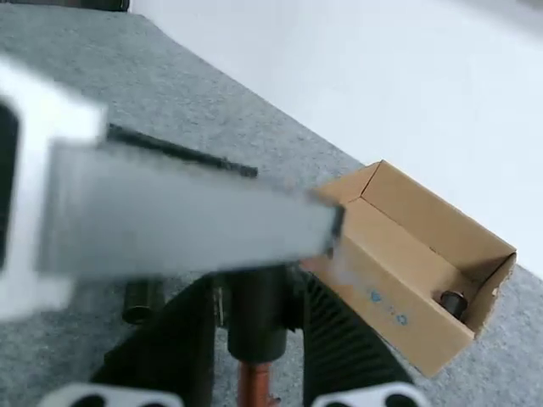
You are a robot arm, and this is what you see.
Prompt: Need the farther of the surface at 204,19 and the surface at 338,306 from the camera.
Response: The surface at 204,19

Prompt: Assess if the surface at 521,119 is at a larger distance from the camera than the dark sleeve at 256,326. Write 1 for yes and 0 for no.
Response: 1

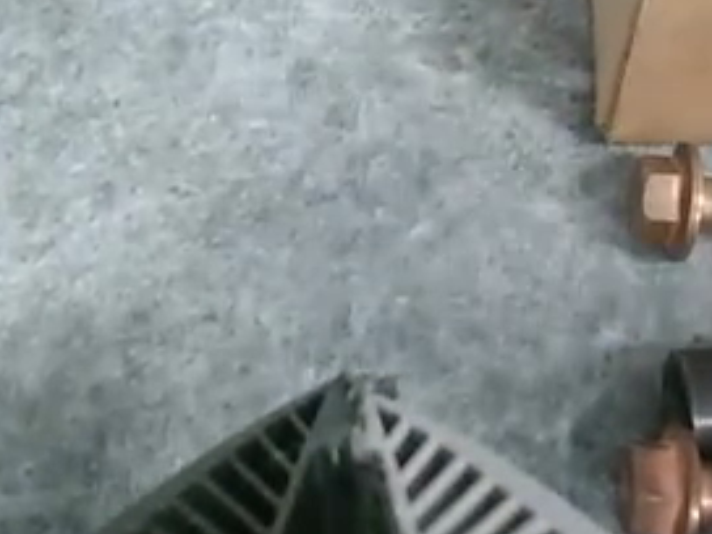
Prompt: Assess if the surface at 451,407 is at a larger distance from the camera than the surface at 176,14. Write 1 for yes and 0 for no.
Response: 0

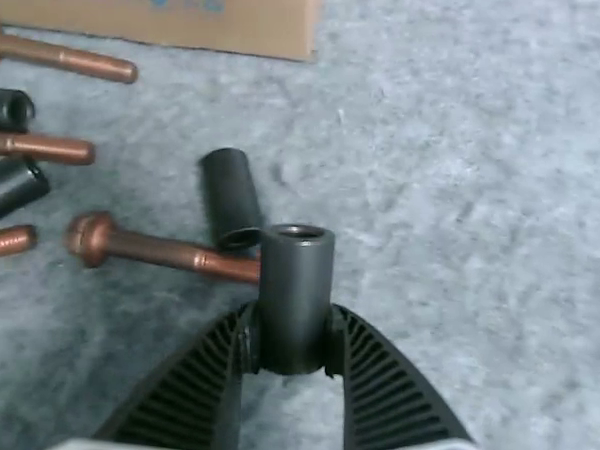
Prompt: Assess if the surface at 44,250 is at a larger distance from the camera than the black sleeve at 297,280. Write 1 for yes and 0 for no.
Response: 1

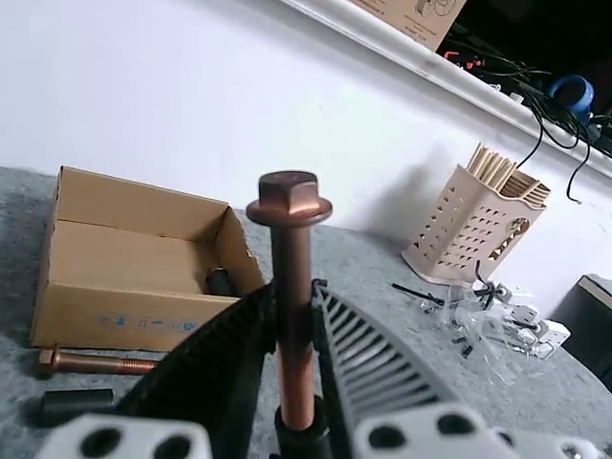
Prompt: Assess if the ledge at 383,38 is at a larger distance from the camera than the loose sleeve at 76,404. Write 1 for yes and 0 for no.
Response: 1

